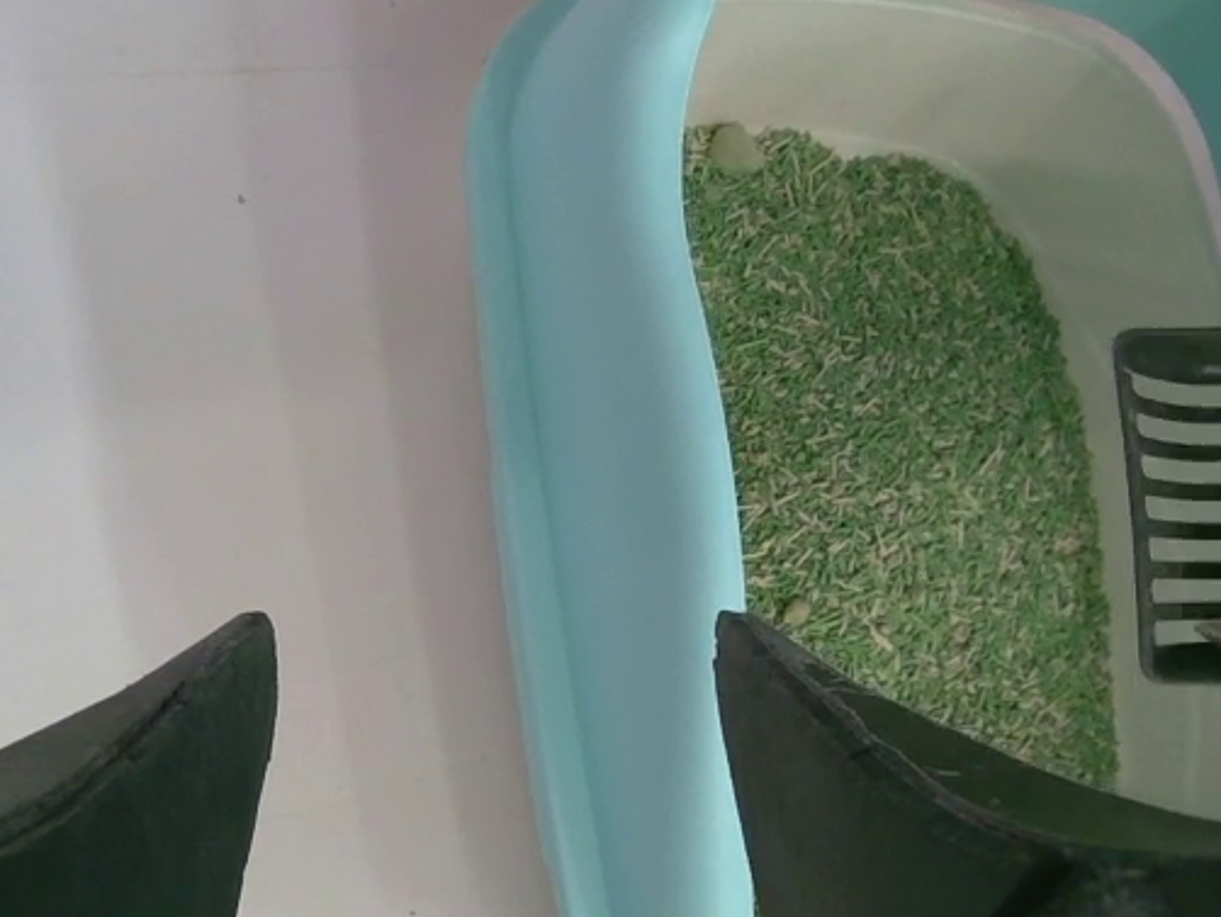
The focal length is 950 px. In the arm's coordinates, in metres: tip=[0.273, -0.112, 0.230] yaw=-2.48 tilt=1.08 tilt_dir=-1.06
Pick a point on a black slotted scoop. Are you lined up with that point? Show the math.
Black slotted scoop: pixel (1195, 387)
Where the gripper would land if lowered straight down: (344, 671)
Gap right in the image ≈ 0.215 m
Gap up in the image ≈ 0.074 m
Image right, in the arm's axes = (cos(yaw), sin(yaw)) = (cos(-2.48), sin(-2.48)) = (-0.789, -0.614)
Image up, in the arm's axes = (-sin(yaw), cos(yaw)) = (0.614, -0.789)
Move = gap right × image right + gap up × image up = 0.215 × (-0.789, -0.614) + 0.074 × (0.614, -0.789) = (-0.124, -0.190) m
New position = tip + move = (0.273, -0.112) + (-0.124, -0.190) = (0.149, -0.302) m
Distance to move = √((-0.124)² + (-0.190)²) = 0.227 m
Lined up (within 0.02 m)? 0.227 ≥ 0.02, so no
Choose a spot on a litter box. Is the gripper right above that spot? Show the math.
Litter box: pixel (1088, 76)
Where the gripper would land if lowered straight down: (344, 671)
Gap right in the image ≈ 0.289 m
Gap up in the image ≈ 0.241 m
Image right, in the arm's axes = (cos(yaw), sin(yaw)) = (cos(-2.48), sin(-2.48)) = (-0.789, -0.614)
Image up, in the arm's axes = (-sin(yaw), cos(yaw)) = (0.614, -0.789)
Move = gap right × image right + gap up × image up = 0.289 × (-0.789, -0.614) + 0.241 × (0.614, -0.789) = (-0.080, -0.368) m
New position = tip + move = (0.273, -0.112) + (-0.080, -0.368) = (0.193, -0.480) m
Distance to move = √((-0.080)² + (-0.368)²) = 0.377 m
Lined up (within 0.02 m)? 0.377 ≥ 0.02, so no
